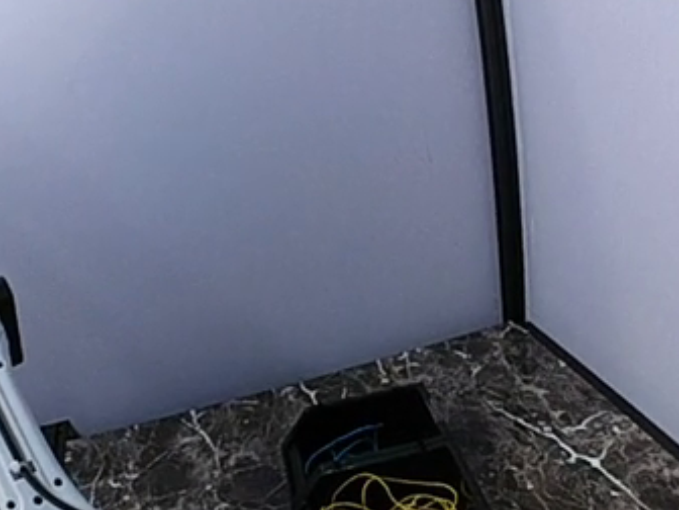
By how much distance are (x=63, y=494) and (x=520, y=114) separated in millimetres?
807

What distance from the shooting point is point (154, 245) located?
0.92 m

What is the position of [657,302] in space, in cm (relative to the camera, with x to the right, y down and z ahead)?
(37.0, 5.1, 74.6)

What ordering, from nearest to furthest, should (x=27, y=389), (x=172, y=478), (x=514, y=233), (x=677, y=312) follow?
1. (x=677, y=312)
2. (x=172, y=478)
3. (x=27, y=389)
4. (x=514, y=233)

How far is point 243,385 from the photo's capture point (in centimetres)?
102.5

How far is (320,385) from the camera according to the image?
0.98 m

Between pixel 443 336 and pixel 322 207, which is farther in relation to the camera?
pixel 443 336

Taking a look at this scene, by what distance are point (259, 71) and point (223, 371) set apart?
435mm

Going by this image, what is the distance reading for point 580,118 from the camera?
825mm

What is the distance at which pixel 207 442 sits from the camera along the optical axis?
2.882 feet

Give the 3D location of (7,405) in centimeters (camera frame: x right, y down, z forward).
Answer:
(-21.6, 9.6, 40.7)

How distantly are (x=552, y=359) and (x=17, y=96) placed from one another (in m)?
0.81

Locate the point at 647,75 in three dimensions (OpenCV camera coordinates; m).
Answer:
(0.329, -0.194, 0.678)

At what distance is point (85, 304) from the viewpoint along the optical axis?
0.92 m

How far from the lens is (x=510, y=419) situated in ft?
2.72

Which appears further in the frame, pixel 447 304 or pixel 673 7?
pixel 447 304

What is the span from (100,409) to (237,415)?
221 mm

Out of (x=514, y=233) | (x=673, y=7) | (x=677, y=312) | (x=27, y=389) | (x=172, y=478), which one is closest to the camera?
(x=673, y=7)

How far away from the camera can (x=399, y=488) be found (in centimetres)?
67.4

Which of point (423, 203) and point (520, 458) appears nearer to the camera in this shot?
point (520, 458)

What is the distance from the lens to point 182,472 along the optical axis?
0.82 m

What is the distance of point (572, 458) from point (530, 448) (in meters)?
0.05

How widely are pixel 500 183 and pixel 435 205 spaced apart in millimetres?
107
